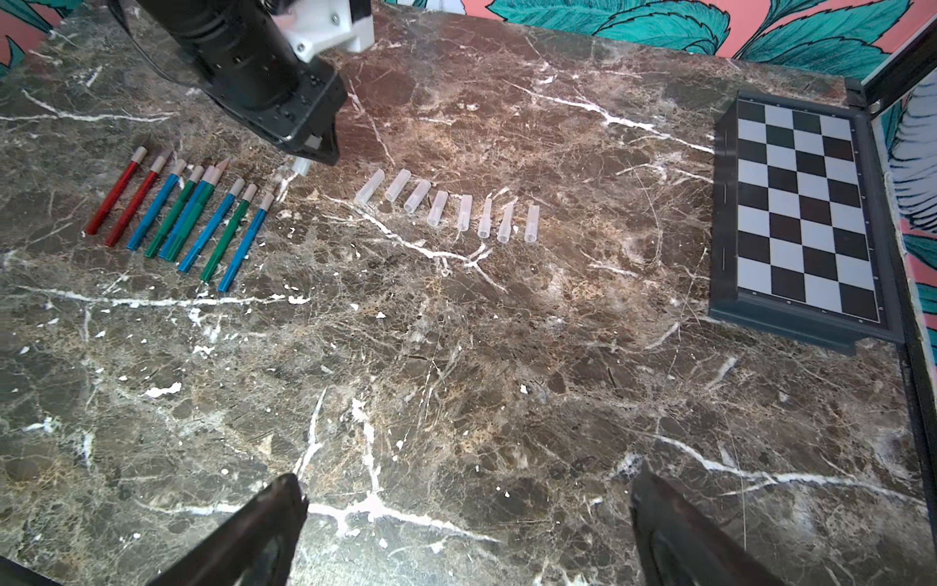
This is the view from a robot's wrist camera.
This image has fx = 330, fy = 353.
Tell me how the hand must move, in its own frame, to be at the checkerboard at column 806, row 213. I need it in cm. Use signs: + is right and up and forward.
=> +32.1, +1.9, +25.1
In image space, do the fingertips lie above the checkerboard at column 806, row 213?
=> no
